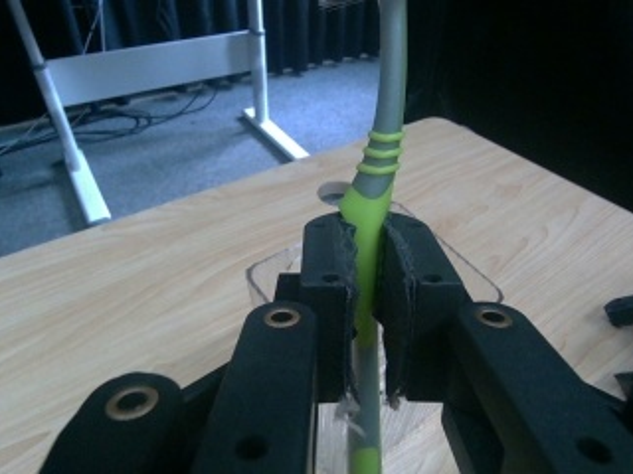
How far back from the lens is point (x=600, y=316)?
0.4 metres
What's nearer the camera in this picture, point (x=366, y=392) or point (x=212, y=79)?
Point (x=366, y=392)
Which of these is closer to the viewer: point (x=501, y=117) or point (x=16, y=151)?
Point (x=501, y=117)
Which lies at a shorter distance from the camera: point (x=74, y=358) or point (x=347, y=72)?
Point (x=74, y=358)
